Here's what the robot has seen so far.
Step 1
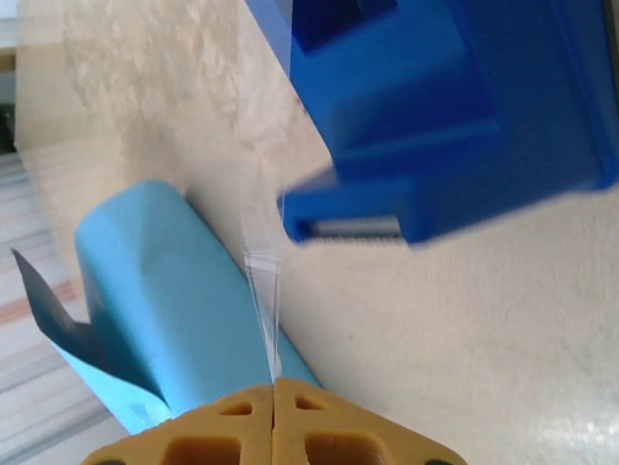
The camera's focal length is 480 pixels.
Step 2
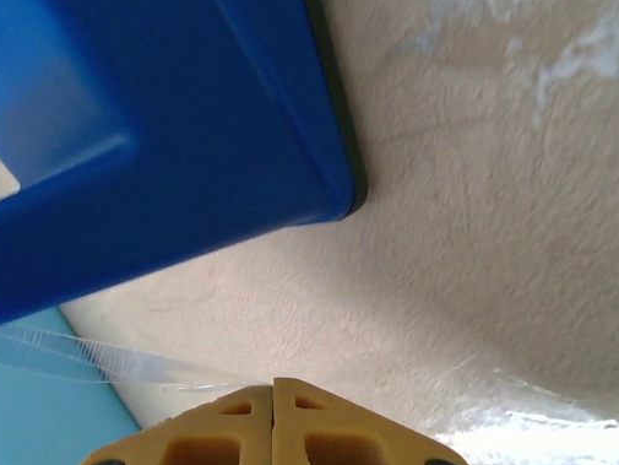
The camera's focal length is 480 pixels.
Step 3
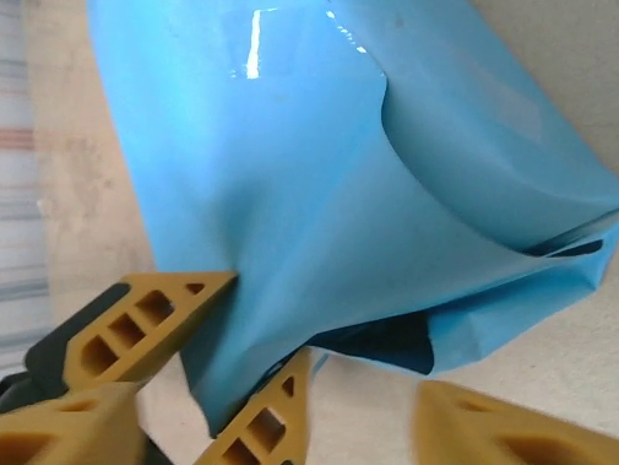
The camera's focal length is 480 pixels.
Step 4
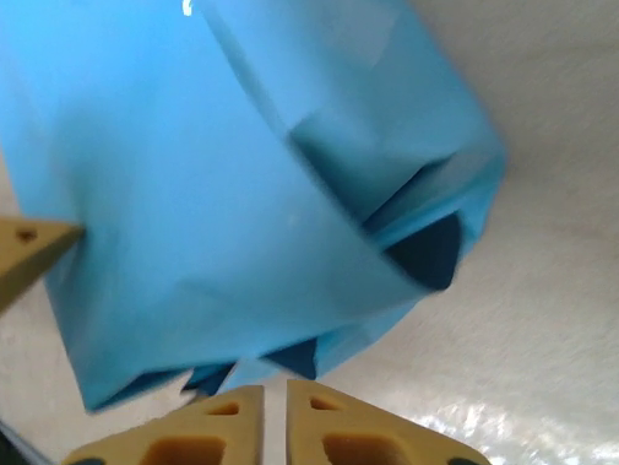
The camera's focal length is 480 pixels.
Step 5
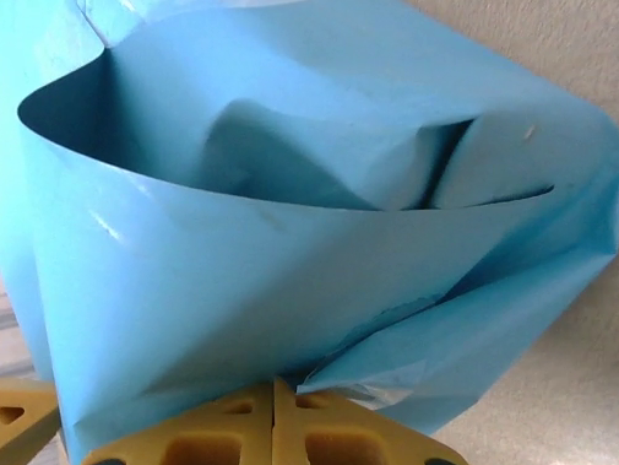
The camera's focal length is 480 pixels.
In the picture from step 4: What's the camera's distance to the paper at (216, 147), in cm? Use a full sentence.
The distance between the lens and the paper at (216, 147) is 10.7 cm.

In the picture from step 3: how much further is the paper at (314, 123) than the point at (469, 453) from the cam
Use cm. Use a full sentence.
How much farther the paper at (314, 123) is than the point at (469, 453) from the camera: 5.5 cm.

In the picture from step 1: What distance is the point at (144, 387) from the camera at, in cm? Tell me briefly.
The point at (144, 387) is at a depth of 25.0 cm.

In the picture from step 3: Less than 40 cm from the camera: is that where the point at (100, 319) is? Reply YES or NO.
YES.

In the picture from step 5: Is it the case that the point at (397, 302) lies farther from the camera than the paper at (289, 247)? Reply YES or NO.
YES.

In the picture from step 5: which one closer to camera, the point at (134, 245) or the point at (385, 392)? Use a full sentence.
Between the point at (134, 245) and the point at (385, 392), the one more in the foreground is the point at (134, 245).

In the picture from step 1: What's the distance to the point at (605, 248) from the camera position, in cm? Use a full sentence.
In camera coordinates, the point at (605, 248) has a depth of 13.1 cm.

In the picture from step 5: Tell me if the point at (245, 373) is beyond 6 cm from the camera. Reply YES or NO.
YES.

